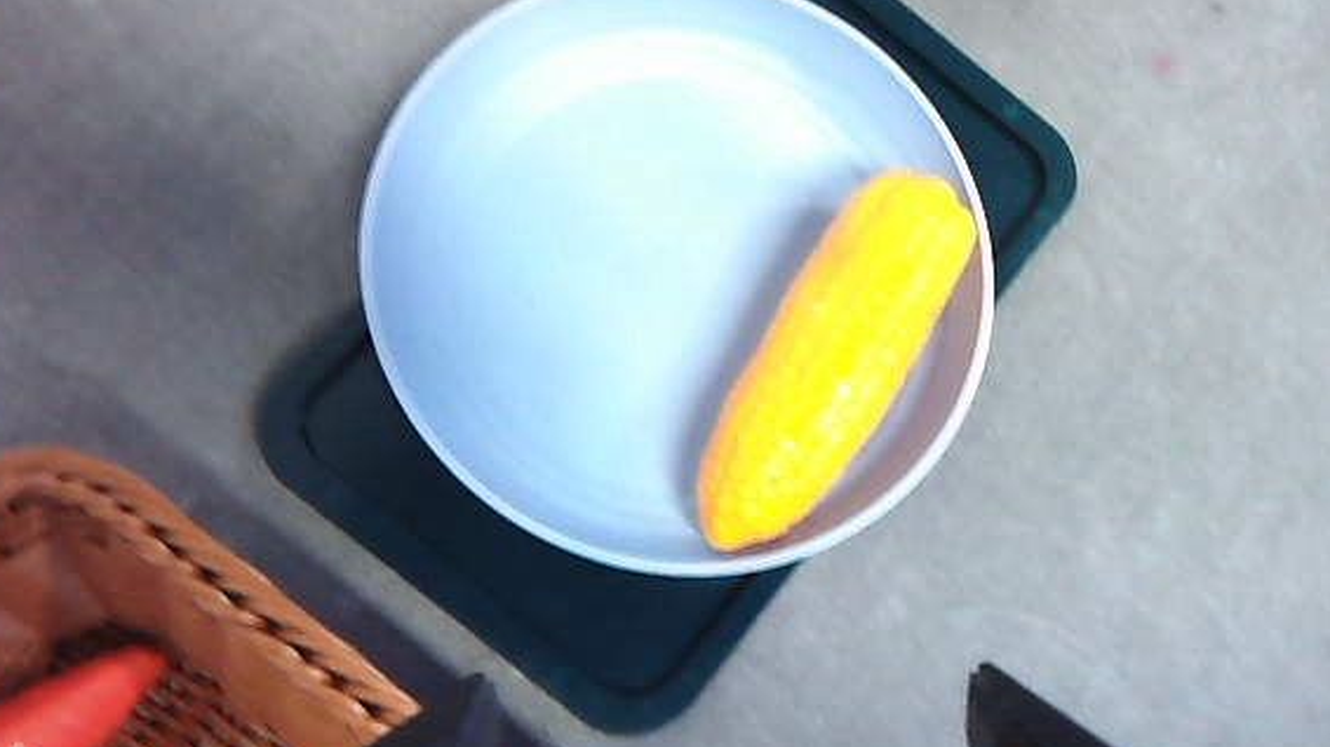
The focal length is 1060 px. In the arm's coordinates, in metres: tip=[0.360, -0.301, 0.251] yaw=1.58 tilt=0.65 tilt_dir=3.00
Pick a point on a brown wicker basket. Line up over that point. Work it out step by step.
Brown wicker basket: pixel (266, 701)
Where the gripper would land: (664, 732)
Gap right in the image ≈ -0.110 m
Gap up in the image ≈ 0.009 m
Image right, in the arm's axes = (cos(yaw), sin(yaw)) = (cos(1.58), sin(1.58)) = (-0.009, 1.000)
Image up, in the arm's axes = (-sin(yaw), cos(yaw)) = (-1.000, -0.009)
Move = gap right * image right + gap up * image up = -0.110 * (-0.009, 1.000) + 0.009 * (-1.000, -0.009) = (-0.008, -0.110) m
New position = tip + move = (0.360, -0.301) + (-0.008, -0.110) = (0.352, -0.411) m
Length of the move = sqrt((-0.008)^2 + (-0.110)^2) = 0.110 m
Lined up already (within 0.02 m)? 0.110 >= 0.02, so no
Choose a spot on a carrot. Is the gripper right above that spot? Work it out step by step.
Carrot: pixel (31, 736)
Where the gripper would land: (664, 732)
Gap right in the image ≈ -0.165 m
Gap up in the image ≈ 0.000 m
Image right, in the arm's axes = (cos(yaw), sin(yaw)) = (cos(1.58), sin(1.58)) = (-0.009, 1.000)
Image up, in the arm's axes = (-sin(yaw), cos(yaw)) = (-1.000, -0.009)
Move = gap right * image right + gap up * image up = -0.165 * (-0.009, 1.000) + 0.000 * (-1.000, -0.009) = (0.001, -0.165) m
New position = tip + move = (0.360, -0.301) + (0.001, -0.165) = (0.361, -0.466) m
Length of the move = sqrt(0.001^2 + (-0.165)^2) = 0.165 m
Lined up (within 0.02 m)? 0.165 >= 0.02, so no
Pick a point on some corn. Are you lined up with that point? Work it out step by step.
Corn: pixel (856, 313)
Where the gripper would land: (664, 732)
Gap right in the image ≈ 0.057 m
Gap up in the image ≈ 0.124 m
Image right, in the arm's axes = (cos(yaw), sin(yaw)) = (cos(1.58), sin(1.58)) = (-0.009, 1.000)
Image up, in the arm's axes = (-sin(yaw), cos(yaw)) = (-1.000, -0.009)
Move = gap right * image right + gap up * image up = 0.057 * (-0.009, 1.000) + 0.124 * (-1.000, -0.009) = (-0.125, 0.056) m
New position = tip + move = (0.360, -0.301) + (-0.125, 0.056) = (0.235, -0.245) m
Length of the move = sqrt((-0.125)^2 + 0.056^2) = 0.137 m
Lined up (within 0.02 m)? 0.137 >= 0.02, so no
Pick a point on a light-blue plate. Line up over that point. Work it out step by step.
Light-blue plate: pixel (607, 182)
Where the gripper would land: (664, 732)
Gap right in the image ≈ -0.022 m
Gap up in the image ≈ 0.186 m
Image right, in the arm's axes = (cos(yaw), sin(yaw)) = (cos(1.58), sin(1.58)) = (-0.009, 1.000)
Image up, in the arm's axes = (-sin(yaw), cos(yaw)) = (-1.000, -0.009)
Move = gap right * image right + gap up * image up = -0.022 * (-0.009, 1.000) + 0.186 * (-1.000, -0.009) = (-0.186, -0.024) m
New position = tip + move = (0.360, -0.301) + (-0.186, -0.024) = (0.174, -0.325) m
Length of the move = sqrt((-0.186)^2 + (-0.024)^2) = 0.188 m
Lined up already (within 0.02 m)? 0.188 >= 0.02, so no
